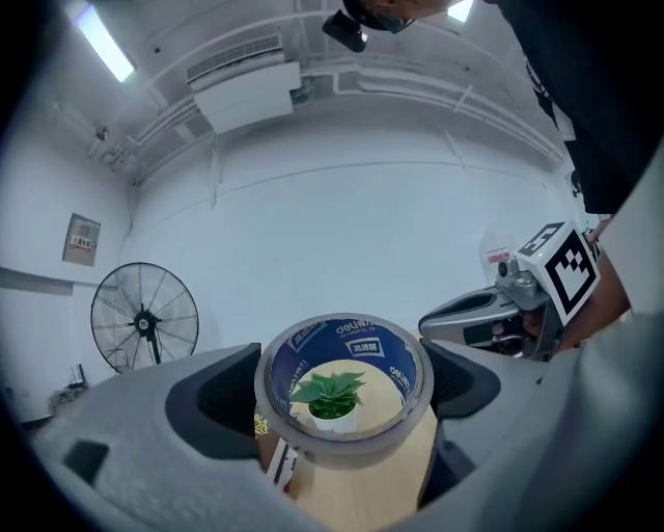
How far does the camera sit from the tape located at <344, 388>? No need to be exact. about 0.28 m
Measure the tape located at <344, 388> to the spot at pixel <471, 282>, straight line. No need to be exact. about 1.32 m
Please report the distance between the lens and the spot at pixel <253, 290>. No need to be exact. about 1.04 m
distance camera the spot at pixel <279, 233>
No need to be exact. about 1.11 m
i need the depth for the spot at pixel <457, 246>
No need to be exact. about 1.09 m
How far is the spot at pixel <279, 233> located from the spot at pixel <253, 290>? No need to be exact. about 0.46 m
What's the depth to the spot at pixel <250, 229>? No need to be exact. about 1.12 m
